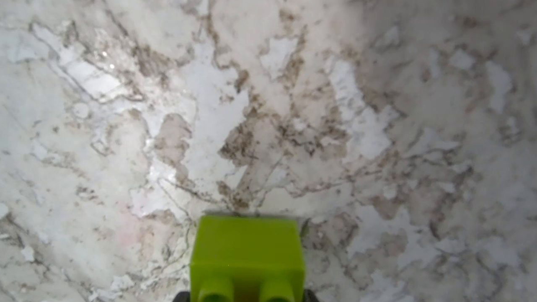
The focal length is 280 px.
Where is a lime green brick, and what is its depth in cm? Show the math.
Pixel: (247, 263)
Opposite edges: (189, 265), (304, 270)
Span in the image = √((304 - 189)² + (270 - 265)²) = 115 px
Physical span ≈ 3.2 cm
Distance = focal length × physical span / span in the image = 280 × 3.2 / 115 = 7.8 cm
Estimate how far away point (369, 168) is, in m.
0.087
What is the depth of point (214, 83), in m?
0.080
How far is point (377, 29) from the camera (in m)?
0.074
